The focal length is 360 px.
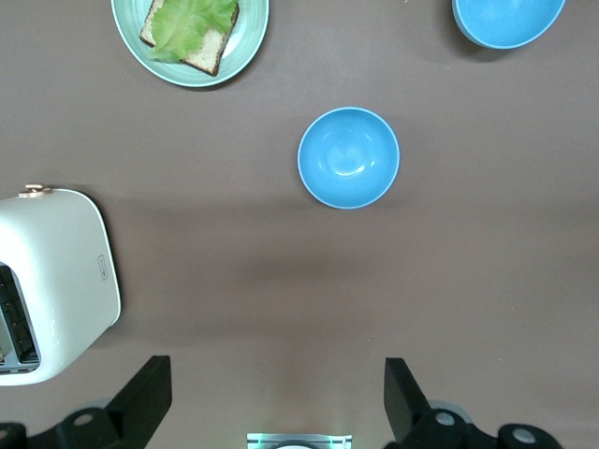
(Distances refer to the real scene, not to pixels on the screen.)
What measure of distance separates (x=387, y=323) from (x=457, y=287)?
12.7 centimetres

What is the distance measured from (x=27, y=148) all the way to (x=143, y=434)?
56.3cm

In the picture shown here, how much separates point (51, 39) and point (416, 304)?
656mm

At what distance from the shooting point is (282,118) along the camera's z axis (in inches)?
20.27

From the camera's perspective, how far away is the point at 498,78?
0.499 m

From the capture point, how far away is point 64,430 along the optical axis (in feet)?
0.325

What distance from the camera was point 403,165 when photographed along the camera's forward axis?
53.2 centimetres

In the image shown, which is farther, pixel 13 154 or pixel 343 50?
pixel 13 154

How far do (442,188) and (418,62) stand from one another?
18.2cm

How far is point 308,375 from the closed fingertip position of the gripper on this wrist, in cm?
50.7

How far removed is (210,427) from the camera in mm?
665

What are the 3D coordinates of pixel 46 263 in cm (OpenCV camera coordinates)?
(-29.8, 4.0, 41.8)

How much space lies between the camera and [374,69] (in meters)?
0.497

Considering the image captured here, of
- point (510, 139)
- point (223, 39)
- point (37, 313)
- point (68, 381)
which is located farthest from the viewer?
point (68, 381)

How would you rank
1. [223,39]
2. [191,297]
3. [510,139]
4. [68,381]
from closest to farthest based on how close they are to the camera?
[223,39]
[510,139]
[191,297]
[68,381]

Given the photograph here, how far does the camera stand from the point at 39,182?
1.772 feet

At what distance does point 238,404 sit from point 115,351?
0.234 metres

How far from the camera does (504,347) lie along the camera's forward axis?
615mm

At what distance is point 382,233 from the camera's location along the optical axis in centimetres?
56.1

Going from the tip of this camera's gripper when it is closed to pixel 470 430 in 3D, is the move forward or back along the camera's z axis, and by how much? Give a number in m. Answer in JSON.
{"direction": "back", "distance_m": 0.063}

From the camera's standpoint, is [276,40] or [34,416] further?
[34,416]

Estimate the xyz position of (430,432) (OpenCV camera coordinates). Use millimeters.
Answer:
(35, 56, 98)

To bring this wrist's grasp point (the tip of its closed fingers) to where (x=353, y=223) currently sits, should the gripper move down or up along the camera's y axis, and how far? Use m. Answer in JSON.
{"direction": "up", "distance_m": 0.071}

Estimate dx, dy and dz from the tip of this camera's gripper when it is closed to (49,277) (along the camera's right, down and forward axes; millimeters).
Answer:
(-286, -5, 256)

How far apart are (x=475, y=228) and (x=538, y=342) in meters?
0.243

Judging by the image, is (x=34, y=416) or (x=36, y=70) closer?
(x=36, y=70)

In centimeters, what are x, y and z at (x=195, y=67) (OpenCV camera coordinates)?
(-14.5, -21.7, 48.7)
